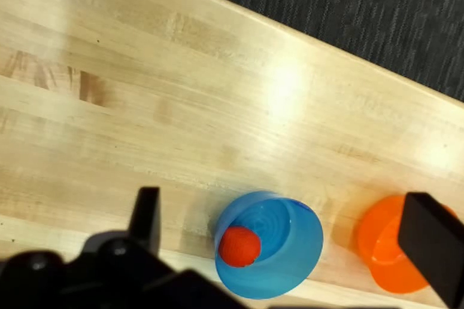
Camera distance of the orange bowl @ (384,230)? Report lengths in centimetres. 50.6 centimetres
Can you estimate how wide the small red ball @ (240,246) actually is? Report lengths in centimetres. 4.1 centimetres
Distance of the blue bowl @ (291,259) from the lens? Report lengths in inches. 19.7 inches
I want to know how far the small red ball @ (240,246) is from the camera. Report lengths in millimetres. 448 millimetres
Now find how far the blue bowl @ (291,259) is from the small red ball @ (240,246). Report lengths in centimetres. 8.5 centimetres
